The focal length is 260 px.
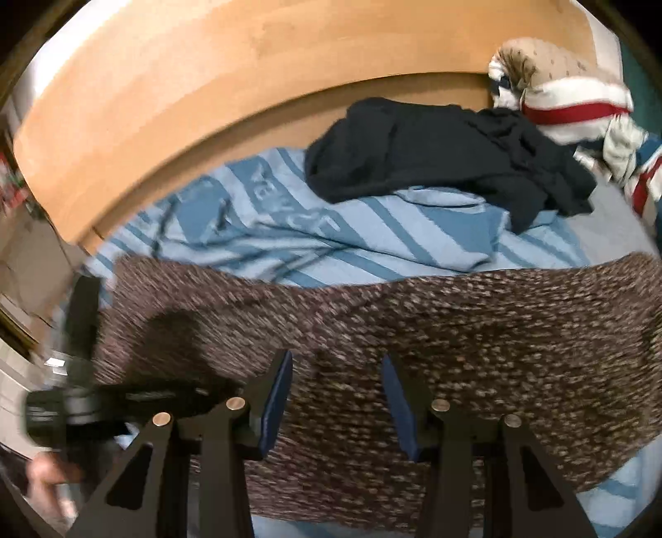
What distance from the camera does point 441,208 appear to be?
226mm

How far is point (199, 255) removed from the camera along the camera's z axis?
0.277 meters

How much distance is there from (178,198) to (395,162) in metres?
0.332

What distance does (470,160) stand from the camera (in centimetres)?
22.4

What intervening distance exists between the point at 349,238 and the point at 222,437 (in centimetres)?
20.3

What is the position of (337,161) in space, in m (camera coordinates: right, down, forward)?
(0.009, -0.135, 0.266)

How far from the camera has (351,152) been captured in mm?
262

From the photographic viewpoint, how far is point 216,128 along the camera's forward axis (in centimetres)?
30.5

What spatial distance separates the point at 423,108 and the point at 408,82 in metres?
0.096

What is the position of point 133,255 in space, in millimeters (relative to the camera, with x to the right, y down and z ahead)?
(-309, -41, 312)

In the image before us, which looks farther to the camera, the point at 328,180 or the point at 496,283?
the point at 328,180

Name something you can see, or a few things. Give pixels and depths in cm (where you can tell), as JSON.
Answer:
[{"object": "brown speckled knit garment", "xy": [455, 339]}, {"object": "wooden headboard", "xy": [206, 83], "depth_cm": 24.6}, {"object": "dark navy garment", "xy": [435, 152], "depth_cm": 23.6}, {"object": "blue striped bedspread", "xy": [372, 248], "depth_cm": 22.8}]

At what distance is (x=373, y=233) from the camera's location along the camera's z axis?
0.763 feet

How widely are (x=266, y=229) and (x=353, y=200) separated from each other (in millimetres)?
98

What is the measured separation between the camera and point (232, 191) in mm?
311

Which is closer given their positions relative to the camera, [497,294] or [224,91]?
[497,294]

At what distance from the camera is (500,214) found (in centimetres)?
20.9
